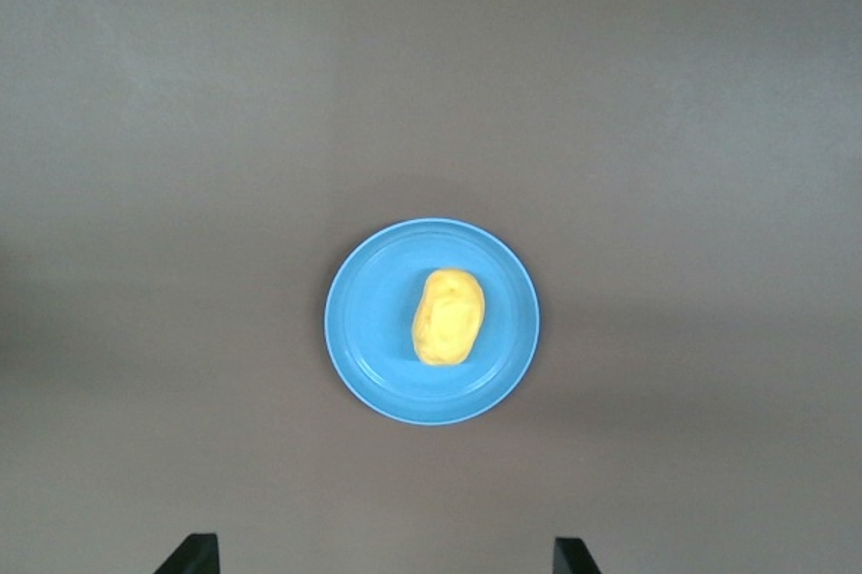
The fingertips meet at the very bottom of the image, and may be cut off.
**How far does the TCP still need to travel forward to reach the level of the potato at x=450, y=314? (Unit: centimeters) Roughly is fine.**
Roughly 33 cm.

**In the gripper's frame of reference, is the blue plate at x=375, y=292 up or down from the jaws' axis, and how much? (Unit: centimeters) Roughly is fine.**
It's 6 cm up.

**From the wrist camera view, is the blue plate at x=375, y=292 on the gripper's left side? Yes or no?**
Yes

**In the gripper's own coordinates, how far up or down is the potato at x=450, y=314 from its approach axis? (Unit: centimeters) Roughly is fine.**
Go 5 cm up.

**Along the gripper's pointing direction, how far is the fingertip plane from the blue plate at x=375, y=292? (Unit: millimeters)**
Roughly 375 mm ahead of the tips.

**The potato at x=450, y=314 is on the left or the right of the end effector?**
The potato at x=450, y=314? right.

